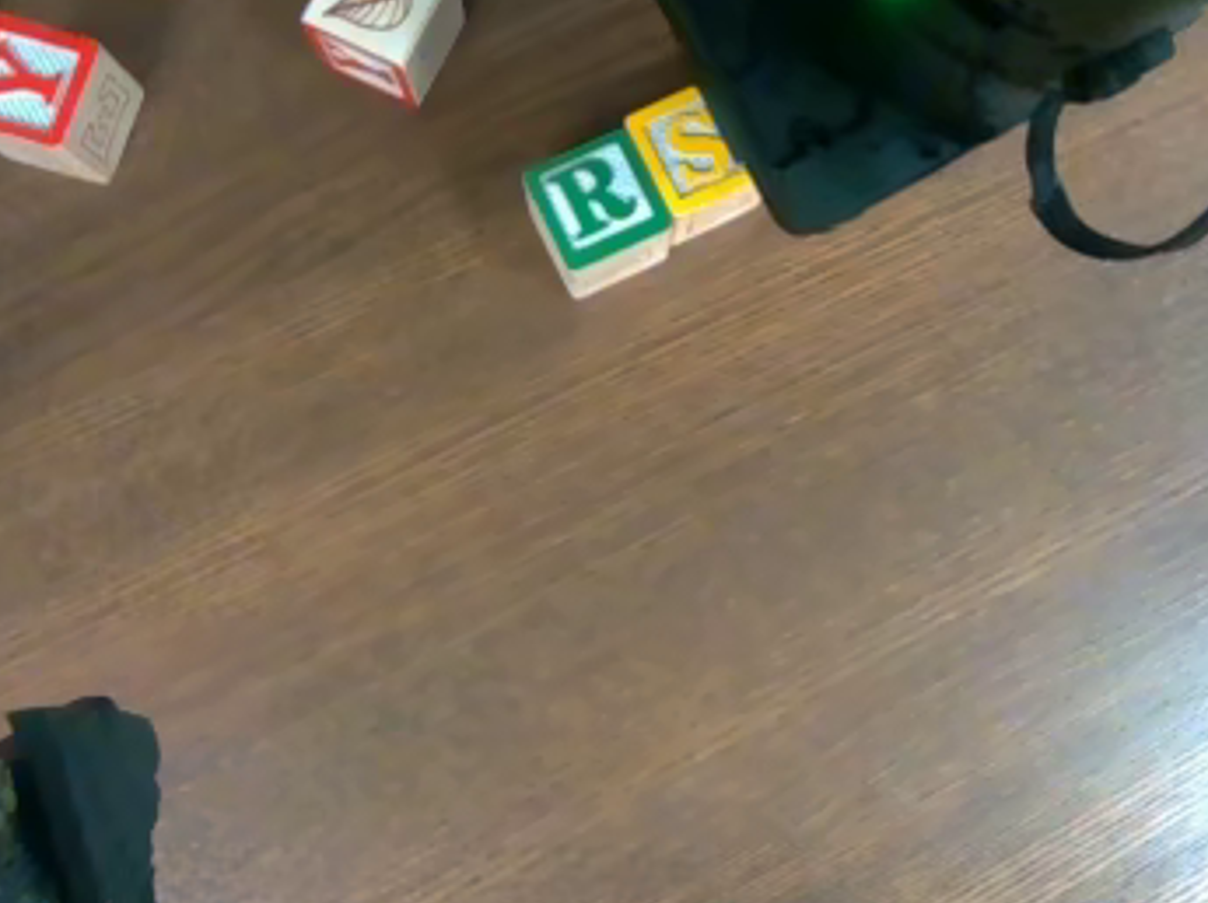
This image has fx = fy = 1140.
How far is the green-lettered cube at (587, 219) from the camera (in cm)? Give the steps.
Real size ≈ 3.3 cm
Edge pixels: (543, 240), (658, 187)
Size in the image = sqrt((658 - 543)^2 + (240 - 187)^2) = 127 px
Depth = focal length * real size / size in the image = 1140 * 3.3 / 127 = 29.6 cm
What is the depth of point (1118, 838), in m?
0.307
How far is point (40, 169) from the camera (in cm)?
31.3
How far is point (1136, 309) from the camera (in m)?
0.333
